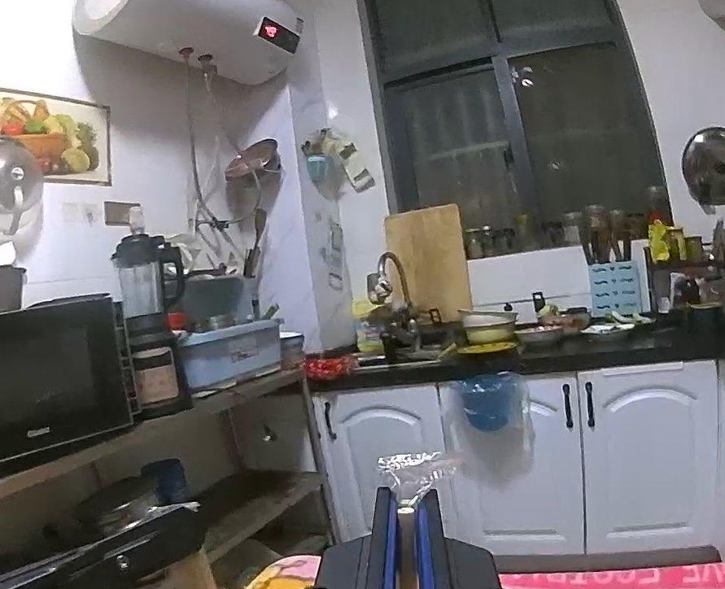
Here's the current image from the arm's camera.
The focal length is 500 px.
- depth at point [445, 2]: 7 ft.
- depth to point [399, 69]: 7 ft.
- point [469, 206] depth estimate: 7 ft.
- point [548, 528] distance from lens: 4 ft.
- point [234, 338] z-depth: 5 ft.
- point [55, 129] camera range: 4 ft.
- point [243, 69] depth estimate: 6 ft.
